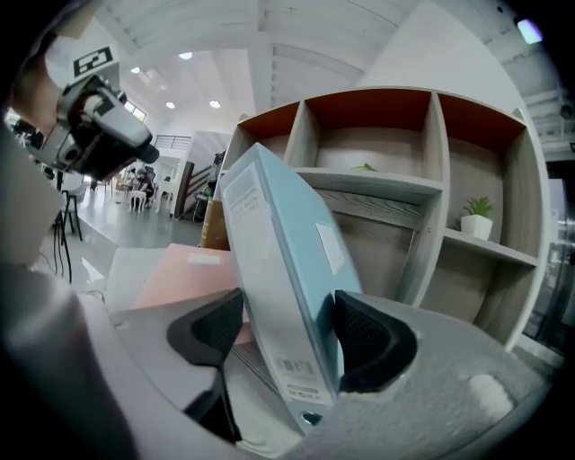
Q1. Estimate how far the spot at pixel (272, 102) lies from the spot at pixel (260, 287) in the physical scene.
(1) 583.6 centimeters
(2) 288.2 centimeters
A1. (2)

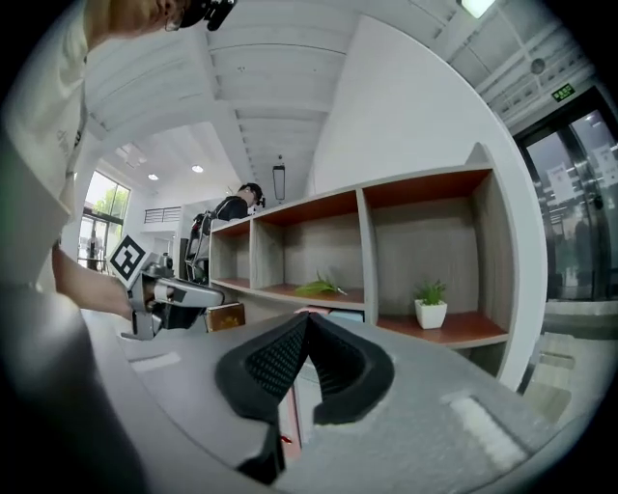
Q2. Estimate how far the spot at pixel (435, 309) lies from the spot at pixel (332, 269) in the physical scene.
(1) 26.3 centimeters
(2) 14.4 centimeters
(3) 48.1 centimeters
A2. (1)

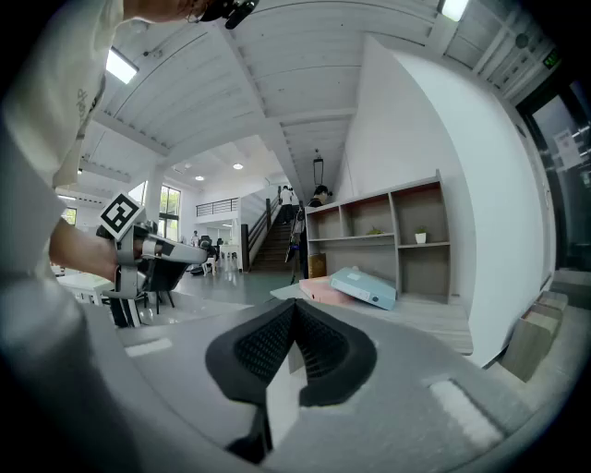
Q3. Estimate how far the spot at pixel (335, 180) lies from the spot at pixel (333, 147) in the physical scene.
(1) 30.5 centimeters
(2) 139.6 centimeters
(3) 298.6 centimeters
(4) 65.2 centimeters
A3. (2)

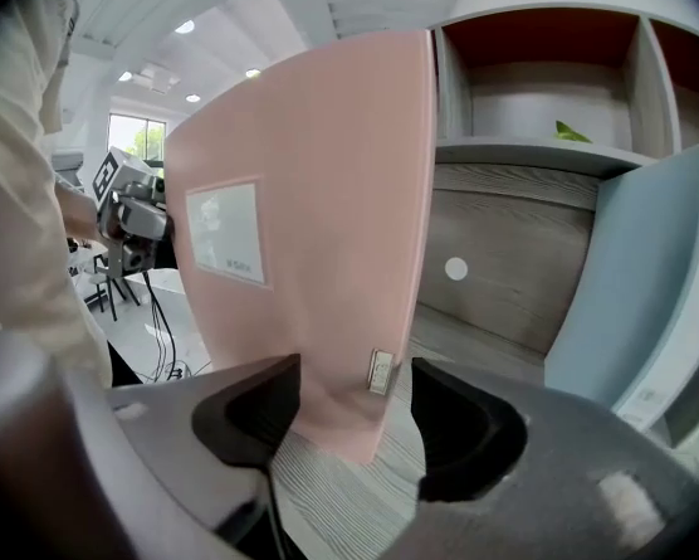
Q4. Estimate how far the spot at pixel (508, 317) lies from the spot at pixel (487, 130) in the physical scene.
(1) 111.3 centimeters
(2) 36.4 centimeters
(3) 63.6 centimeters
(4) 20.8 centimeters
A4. (2)

